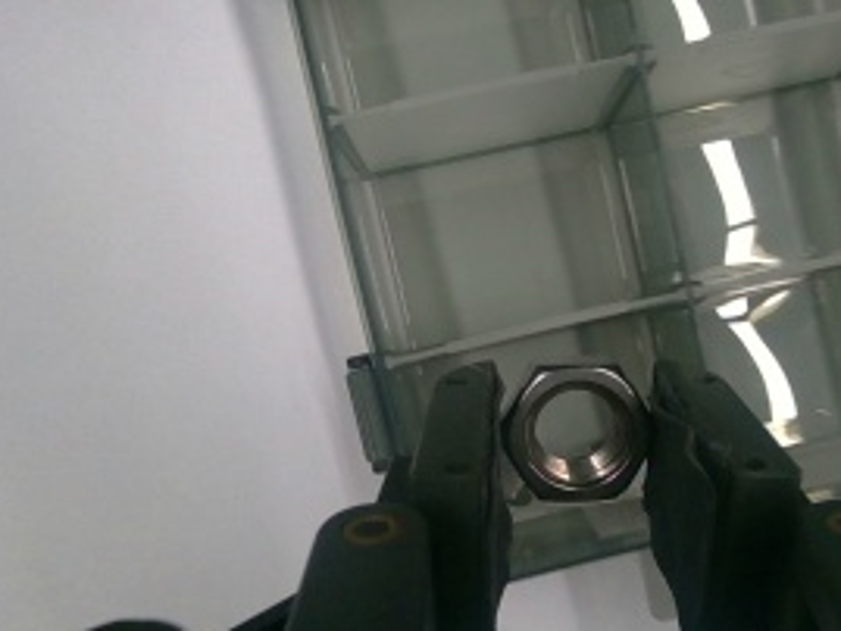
What's the large steel nut's width?
Something like 1.8cm.
Say the depth of the large steel nut.
About 8.6cm.
